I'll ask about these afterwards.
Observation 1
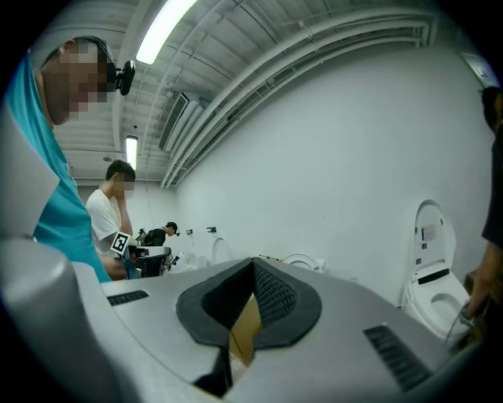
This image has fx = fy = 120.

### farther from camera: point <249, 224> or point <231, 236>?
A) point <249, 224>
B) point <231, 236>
B)

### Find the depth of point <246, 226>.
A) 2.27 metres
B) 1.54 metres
B)

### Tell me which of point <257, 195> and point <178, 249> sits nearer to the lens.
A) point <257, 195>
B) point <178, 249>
A)

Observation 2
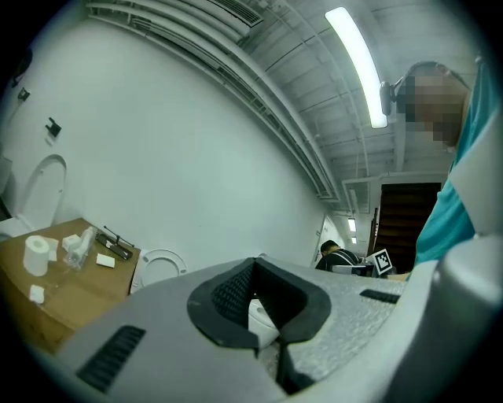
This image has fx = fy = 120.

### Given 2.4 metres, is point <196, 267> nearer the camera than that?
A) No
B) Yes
B)

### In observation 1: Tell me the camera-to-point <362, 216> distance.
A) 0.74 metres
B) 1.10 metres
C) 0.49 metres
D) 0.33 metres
A)

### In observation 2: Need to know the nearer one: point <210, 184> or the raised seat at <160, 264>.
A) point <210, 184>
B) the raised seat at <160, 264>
B)

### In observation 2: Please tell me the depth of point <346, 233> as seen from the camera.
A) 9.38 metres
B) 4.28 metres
B)

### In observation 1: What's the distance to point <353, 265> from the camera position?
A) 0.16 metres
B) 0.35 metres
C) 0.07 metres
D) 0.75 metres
D)

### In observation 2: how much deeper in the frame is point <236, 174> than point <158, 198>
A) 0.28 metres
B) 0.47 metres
B)

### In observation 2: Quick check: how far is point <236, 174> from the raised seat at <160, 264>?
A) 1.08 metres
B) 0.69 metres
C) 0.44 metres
A)

